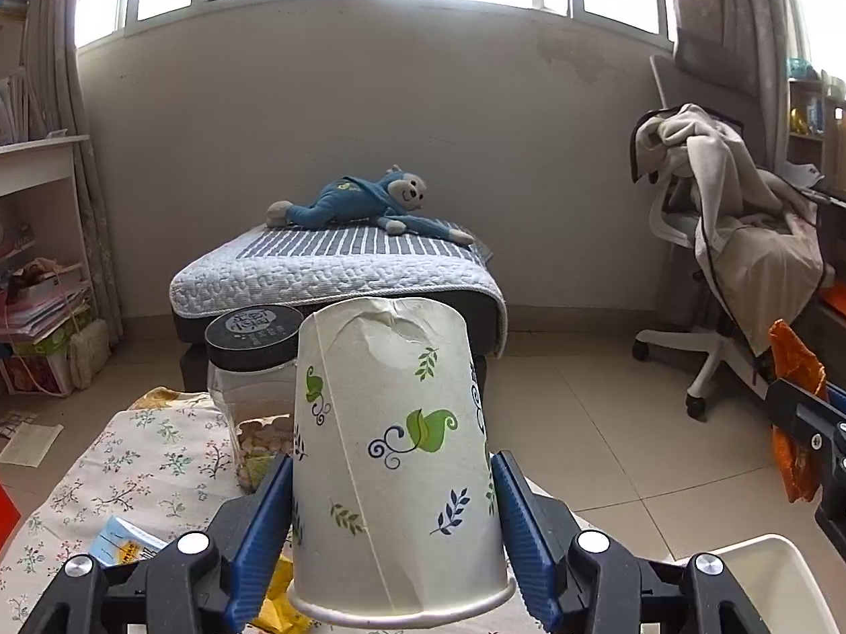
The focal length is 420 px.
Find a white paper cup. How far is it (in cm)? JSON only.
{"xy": [396, 454], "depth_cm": 8.8}
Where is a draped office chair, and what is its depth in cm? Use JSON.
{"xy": [732, 251], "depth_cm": 66.7}
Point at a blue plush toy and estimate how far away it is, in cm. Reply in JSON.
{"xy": [355, 205], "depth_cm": 87.2}
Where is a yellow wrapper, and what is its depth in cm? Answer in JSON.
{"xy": [285, 615], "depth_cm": 26.6}
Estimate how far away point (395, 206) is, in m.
0.889
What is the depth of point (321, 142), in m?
1.036
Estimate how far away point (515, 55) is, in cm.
92.2
